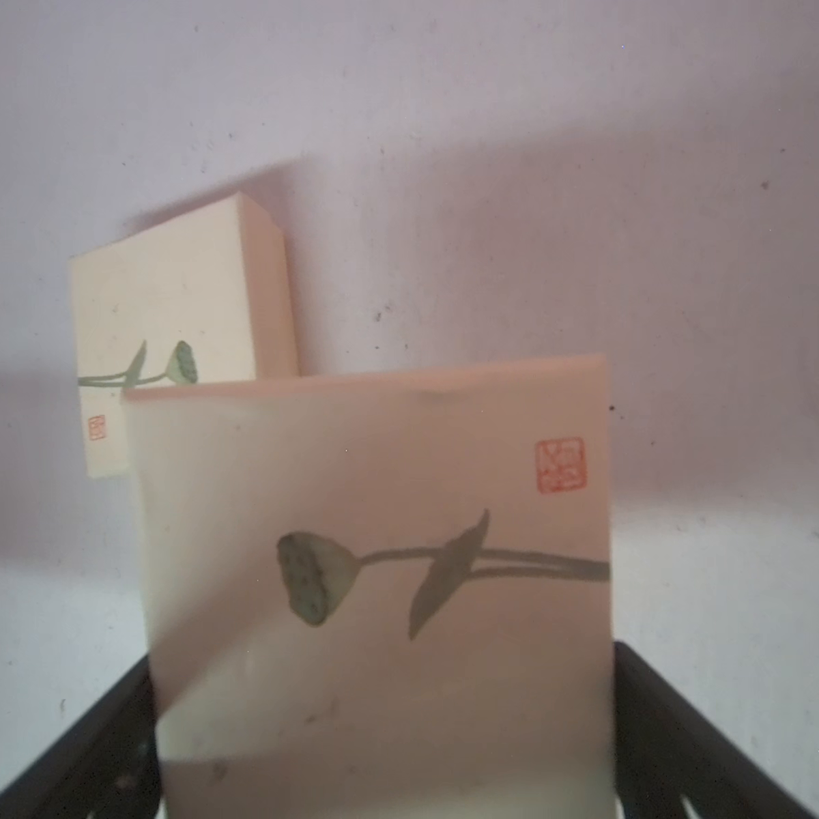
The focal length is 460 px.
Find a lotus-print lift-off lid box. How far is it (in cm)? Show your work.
Location: (325, 547)
Endpoints: (144, 601), (609, 586)
Span in pixels = sqrt((609 - 144)^2 + (601 - 586)^2) = 465 px
Physical span ≈ 8.9 cm
Depth = focal length * physical span / span in pixels = 460 * 8.9 / 465 = 8.8 cm
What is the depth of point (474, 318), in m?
0.180
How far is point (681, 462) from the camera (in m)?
0.158
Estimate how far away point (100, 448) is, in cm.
19.0
